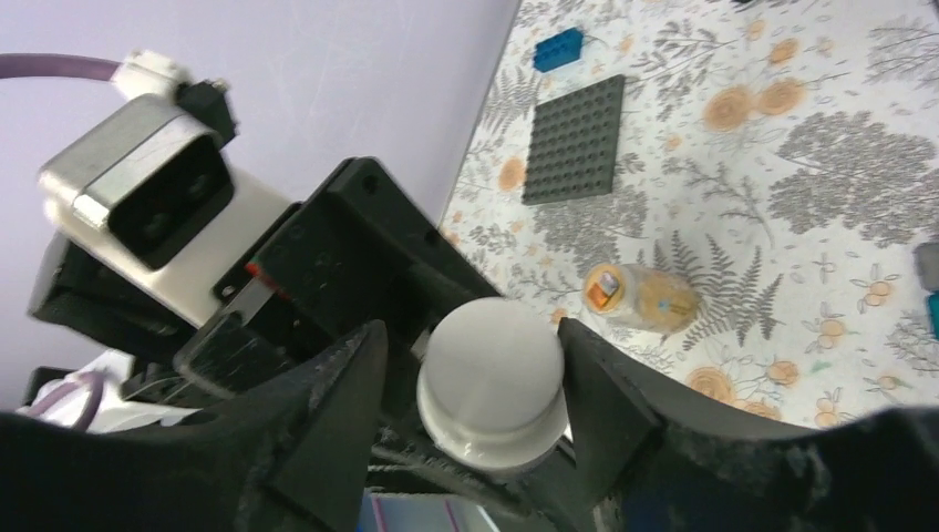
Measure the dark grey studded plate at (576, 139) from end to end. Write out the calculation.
Actual span ≈ 12.7 cm
Endpoints: (567, 200), (579, 90)
Span in the image = √((579 − 567)² + (200 − 90)²) = 111 px
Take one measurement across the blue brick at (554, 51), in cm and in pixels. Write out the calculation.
Actual span ≈ 6.4 cm
Endpoints: (533, 60), (582, 40)
Span in the image = √((582 − 533)² + (60 − 40)²) = 53 px
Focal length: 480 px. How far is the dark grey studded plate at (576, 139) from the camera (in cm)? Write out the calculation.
Distance = focal length × actual span ÷ span in the image = 480 × 12.7 ÷ 111 = 54.9 cm
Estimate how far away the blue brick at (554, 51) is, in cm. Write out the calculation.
Distance = focal length × actual span ÷ span in the image = 480 × 6.4 ÷ 53 = 58.0 cm
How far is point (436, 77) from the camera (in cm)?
75.0
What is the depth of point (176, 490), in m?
0.051
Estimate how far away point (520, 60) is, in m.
0.659
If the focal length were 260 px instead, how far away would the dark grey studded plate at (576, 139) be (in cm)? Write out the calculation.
Distance = focal length × actual span ÷ span in the image = 260 × 12.7 ÷ 111 = 29.7 cm
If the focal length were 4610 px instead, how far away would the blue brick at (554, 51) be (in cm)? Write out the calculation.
Distance = focal length × actual span ÷ span in the image = 4610 × 6.4 ÷ 53 = 556.7 cm
